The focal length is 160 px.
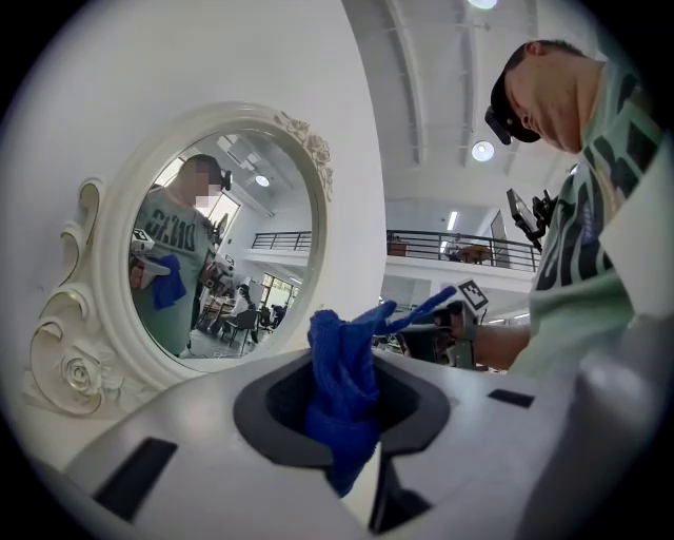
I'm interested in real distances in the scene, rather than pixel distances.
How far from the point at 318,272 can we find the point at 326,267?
0.045 meters

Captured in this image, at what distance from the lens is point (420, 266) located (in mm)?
3175

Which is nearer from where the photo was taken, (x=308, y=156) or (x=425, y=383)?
(x=425, y=383)

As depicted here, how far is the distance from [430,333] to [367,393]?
0.218 m

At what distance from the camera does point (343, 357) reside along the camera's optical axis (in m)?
0.082

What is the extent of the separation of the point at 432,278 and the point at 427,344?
3362 mm

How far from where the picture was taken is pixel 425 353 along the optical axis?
0.235m

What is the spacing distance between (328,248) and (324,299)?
18.0 centimetres

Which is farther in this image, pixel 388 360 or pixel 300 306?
pixel 300 306

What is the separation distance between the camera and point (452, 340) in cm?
21.7

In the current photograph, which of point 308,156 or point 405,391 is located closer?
point 405,391

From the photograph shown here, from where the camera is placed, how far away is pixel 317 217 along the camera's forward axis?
1.729 ft

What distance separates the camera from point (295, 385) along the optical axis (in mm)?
73

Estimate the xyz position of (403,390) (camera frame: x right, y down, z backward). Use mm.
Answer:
(32, 58, -62)

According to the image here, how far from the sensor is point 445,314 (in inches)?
9.15

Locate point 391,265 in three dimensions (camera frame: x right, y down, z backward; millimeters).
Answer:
(1246, -101, -3510)

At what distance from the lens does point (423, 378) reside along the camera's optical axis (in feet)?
0.202

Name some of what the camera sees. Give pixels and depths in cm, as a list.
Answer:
- cloth (342,391): 7.2 cm
